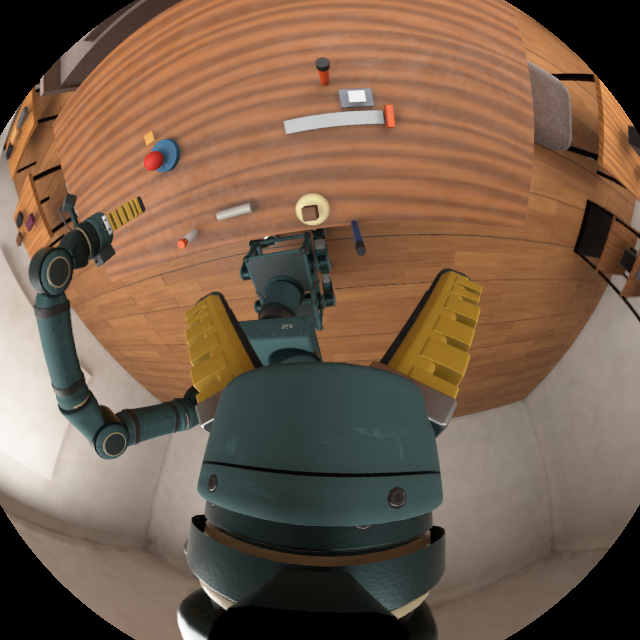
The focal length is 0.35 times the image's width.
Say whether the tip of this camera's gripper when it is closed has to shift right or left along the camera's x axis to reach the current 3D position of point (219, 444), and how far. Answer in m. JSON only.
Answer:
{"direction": "left", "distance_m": 0.026}

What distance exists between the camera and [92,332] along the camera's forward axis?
2.341 metres

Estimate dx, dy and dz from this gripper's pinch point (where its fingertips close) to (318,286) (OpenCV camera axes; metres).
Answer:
(-0.013, -0.176, 1.111)

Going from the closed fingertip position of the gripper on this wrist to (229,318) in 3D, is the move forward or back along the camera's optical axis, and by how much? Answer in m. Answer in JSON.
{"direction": "back", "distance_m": 0.021}

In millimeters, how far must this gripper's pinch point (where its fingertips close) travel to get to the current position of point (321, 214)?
456

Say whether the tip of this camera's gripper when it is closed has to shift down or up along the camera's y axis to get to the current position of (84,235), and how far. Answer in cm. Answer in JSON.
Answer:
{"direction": "up", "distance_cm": 12.3}

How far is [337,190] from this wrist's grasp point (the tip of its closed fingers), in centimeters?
46.8

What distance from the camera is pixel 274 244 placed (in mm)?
1335

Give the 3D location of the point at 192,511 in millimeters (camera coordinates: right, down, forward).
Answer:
(-2460, 3694, 2647)

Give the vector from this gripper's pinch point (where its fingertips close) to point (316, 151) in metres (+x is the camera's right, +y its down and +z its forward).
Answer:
(-0.013, -0.375, 0.290)

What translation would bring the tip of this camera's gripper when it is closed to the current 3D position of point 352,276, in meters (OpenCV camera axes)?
(0.225, -0.297, 1.425)

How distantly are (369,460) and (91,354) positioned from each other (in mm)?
4548

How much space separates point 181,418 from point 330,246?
1258 millimetres

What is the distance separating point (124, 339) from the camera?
233.3 centimetres

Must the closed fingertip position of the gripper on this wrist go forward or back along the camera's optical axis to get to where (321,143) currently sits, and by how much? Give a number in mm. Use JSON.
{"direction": "forward", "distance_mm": 276}

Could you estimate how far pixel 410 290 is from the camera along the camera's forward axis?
158.8cm

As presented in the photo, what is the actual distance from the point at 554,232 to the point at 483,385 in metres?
2.390

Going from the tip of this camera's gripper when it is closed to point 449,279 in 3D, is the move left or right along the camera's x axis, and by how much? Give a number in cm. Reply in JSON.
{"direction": "right", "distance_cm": 5.4}

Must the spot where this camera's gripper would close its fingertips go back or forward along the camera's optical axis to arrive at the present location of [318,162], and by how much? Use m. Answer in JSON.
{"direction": "forward", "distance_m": 0.309}

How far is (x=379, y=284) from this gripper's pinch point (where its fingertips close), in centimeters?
153.8
